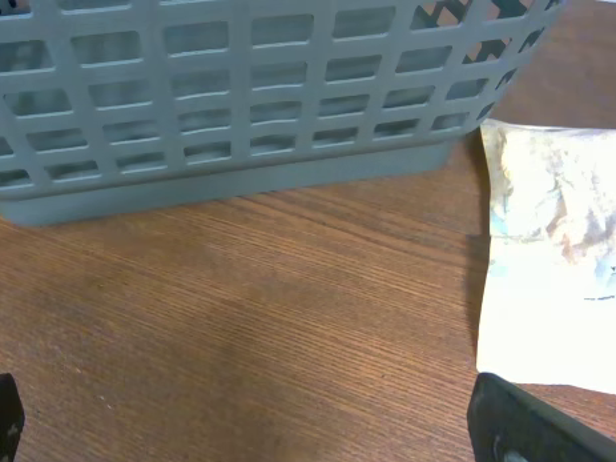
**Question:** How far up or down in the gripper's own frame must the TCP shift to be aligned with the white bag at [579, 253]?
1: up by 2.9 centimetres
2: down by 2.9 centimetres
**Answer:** 2: down by 2.9 centimetres

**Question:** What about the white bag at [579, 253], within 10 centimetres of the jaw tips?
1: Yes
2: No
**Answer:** 2: No

